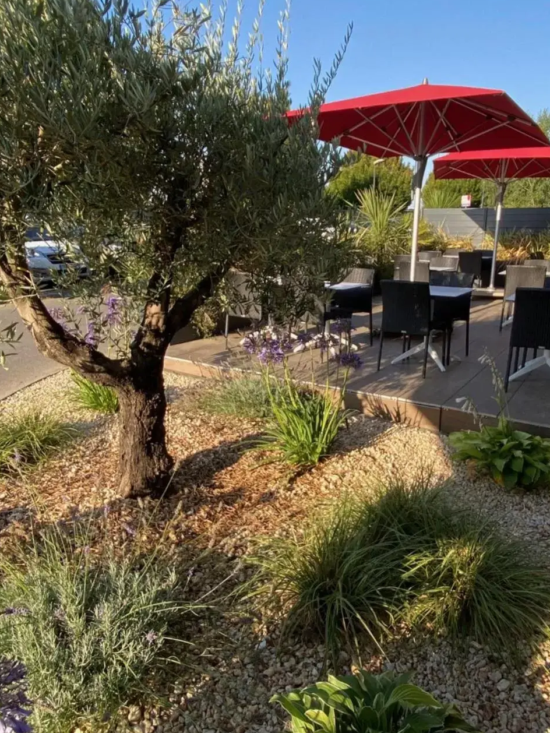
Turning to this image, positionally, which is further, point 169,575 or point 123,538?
point 123,538

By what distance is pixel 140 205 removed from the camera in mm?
2283

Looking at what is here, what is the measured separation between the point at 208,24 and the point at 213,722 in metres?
3.12

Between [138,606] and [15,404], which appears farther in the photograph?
[15,404]

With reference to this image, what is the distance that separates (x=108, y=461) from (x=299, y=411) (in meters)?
1.50

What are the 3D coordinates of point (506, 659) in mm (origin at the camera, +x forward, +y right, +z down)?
(2196, 970, 1228)

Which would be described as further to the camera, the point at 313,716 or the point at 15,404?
the point at 15,404

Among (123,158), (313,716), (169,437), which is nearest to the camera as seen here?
(313,716)

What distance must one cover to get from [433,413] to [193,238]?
2.81 m

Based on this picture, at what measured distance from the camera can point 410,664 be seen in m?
2.18

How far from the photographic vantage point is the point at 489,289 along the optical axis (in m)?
10.4

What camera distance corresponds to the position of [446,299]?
5474mm

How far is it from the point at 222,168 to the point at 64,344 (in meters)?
1.26

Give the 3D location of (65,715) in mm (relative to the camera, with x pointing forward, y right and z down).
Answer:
(1908, -732, 1221)

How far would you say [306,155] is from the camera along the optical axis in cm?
242

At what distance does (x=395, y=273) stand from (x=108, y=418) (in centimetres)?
465

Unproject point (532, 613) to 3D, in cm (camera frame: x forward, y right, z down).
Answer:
(234, 116, 111)

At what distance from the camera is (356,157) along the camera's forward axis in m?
2.63

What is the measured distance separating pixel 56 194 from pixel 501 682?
2.68 metres

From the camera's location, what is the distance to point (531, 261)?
8.22 m

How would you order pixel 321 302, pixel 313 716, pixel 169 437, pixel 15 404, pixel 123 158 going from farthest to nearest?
pixel 15 404, pixel 169 437, pixel 321 302, pixel 123 158, pixel 313 716

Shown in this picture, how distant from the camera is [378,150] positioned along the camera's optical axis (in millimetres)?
6790

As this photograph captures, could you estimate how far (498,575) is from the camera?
7.99ft
